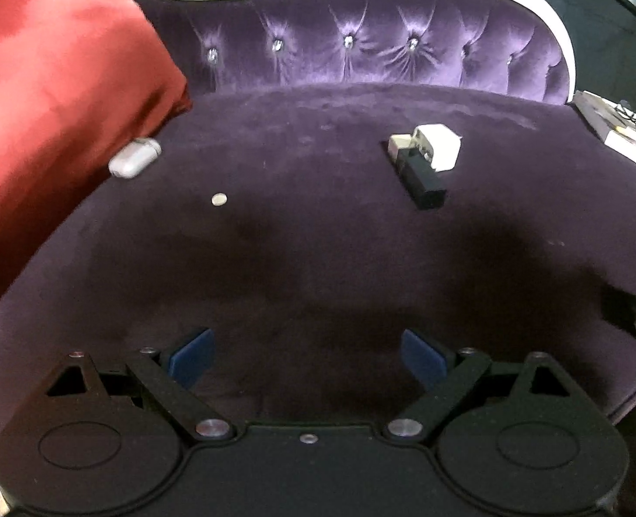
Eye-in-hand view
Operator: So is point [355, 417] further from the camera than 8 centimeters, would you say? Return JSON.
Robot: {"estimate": true}
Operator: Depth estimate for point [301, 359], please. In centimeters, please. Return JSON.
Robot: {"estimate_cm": 16.7}
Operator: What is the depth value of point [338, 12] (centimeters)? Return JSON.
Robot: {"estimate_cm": 35.3}
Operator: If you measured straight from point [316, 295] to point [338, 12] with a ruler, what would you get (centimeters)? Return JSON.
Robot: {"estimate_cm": 39.5}
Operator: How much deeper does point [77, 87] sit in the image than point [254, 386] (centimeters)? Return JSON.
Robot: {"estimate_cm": 5.0}
